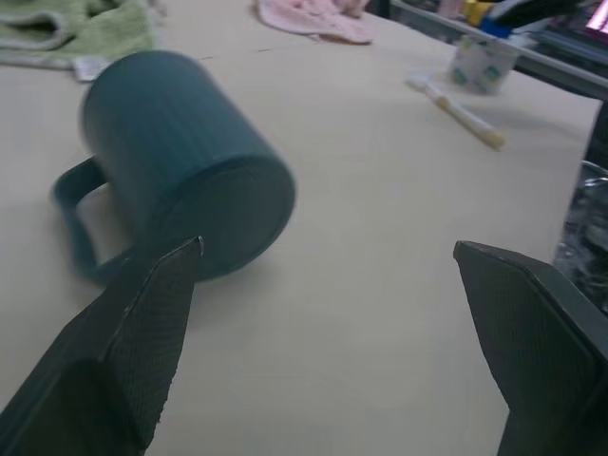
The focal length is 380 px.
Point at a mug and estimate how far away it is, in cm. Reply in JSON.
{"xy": [186, 166], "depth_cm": 13.2}
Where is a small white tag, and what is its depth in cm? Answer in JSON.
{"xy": [89, 66], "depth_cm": 30.3}
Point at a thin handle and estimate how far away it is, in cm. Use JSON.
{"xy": [85, 178], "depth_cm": 17.8}
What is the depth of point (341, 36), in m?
0.552
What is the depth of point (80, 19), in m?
0.336
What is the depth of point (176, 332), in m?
0.082
